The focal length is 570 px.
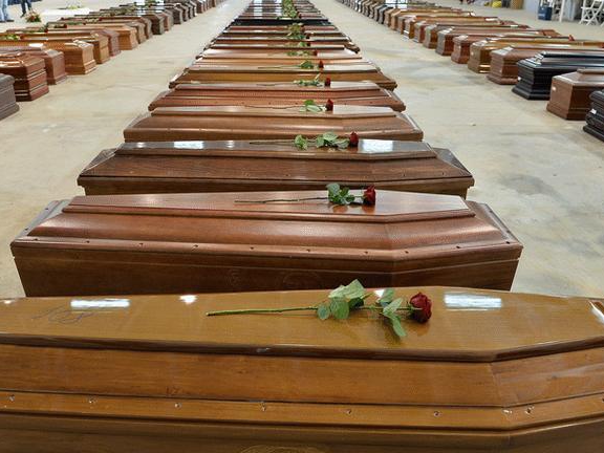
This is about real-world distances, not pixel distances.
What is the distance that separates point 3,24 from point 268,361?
534 inches

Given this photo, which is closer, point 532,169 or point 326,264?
point 326,264

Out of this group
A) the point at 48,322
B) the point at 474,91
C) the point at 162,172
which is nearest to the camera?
the point at 48,322

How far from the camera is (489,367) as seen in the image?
1.11 meters

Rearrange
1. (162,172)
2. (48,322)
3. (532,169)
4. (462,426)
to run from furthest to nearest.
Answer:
(532,169), (162,172), (48,322), (462,426)

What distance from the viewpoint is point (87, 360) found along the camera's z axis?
1.11m

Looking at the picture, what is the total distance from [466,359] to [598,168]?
2.91m

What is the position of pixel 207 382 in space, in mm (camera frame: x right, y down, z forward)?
(-177, 291, 1059)

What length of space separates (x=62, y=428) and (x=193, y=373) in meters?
0.25

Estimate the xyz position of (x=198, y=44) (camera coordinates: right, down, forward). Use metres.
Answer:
(-1.72, -3.02, 9.41)

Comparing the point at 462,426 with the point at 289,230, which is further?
the point at 289,230

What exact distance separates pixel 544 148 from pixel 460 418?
3387mm

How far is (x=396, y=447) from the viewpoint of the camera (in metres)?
1.01

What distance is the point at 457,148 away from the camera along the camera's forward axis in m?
3.96

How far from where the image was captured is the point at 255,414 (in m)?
1.00

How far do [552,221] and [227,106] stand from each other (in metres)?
1.76

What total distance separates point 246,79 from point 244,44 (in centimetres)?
193

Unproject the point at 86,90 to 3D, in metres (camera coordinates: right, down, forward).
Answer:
(-2.20, -1.39, 5.76)

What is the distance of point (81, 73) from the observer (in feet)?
21.7

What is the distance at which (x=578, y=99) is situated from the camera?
4.62m

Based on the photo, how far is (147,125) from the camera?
2794 millimetres

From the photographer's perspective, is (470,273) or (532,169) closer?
(470,273)

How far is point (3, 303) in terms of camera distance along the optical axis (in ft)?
4.30
